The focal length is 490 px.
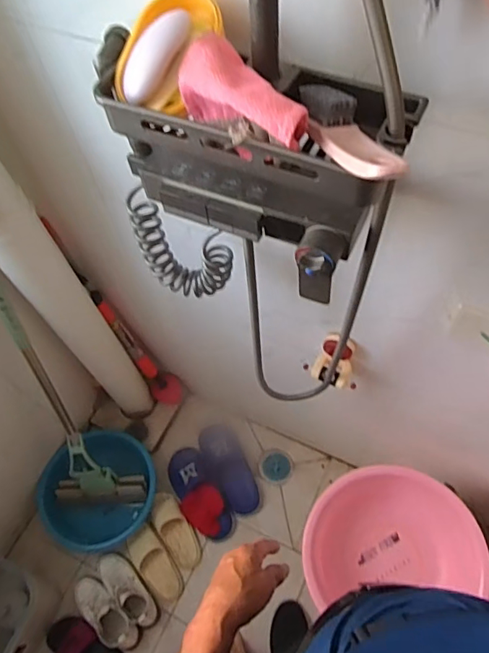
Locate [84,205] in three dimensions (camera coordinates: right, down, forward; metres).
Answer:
(-0.355, -0.267, 1.091)

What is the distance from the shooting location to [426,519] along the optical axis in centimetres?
113.1

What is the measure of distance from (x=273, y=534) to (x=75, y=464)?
62.3 cm

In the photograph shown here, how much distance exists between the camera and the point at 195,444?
5.279 feet

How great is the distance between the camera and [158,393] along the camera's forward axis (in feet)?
5.44

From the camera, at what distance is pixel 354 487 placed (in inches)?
45.53

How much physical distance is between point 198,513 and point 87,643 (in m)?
0.44

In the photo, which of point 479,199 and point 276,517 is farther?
point 276,517

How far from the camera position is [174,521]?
1501 millimetres

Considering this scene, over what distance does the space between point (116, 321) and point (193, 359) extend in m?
0.34

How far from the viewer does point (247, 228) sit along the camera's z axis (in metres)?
0.54

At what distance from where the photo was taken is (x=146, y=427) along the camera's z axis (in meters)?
1.66

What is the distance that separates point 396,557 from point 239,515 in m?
0.52

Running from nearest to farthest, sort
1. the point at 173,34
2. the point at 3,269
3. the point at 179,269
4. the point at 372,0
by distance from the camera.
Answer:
1. the point at 372,0
2. the point at 173,34
3. the point at 179,269
4. the point at 3,269

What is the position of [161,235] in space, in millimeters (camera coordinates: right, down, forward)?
(-119, -130, 706)

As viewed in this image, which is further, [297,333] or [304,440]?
[304,440]

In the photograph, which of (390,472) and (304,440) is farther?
(304,440)

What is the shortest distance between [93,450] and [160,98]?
1.16 meters

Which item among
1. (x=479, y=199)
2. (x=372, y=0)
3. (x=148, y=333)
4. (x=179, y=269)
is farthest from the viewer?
(x=148, y=333)

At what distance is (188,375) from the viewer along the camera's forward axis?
1.65m

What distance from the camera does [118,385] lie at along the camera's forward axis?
4.868ft

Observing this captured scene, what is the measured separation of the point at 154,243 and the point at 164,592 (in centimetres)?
113.7

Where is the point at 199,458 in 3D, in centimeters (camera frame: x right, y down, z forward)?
(-14.2, 41.6, 155.4)
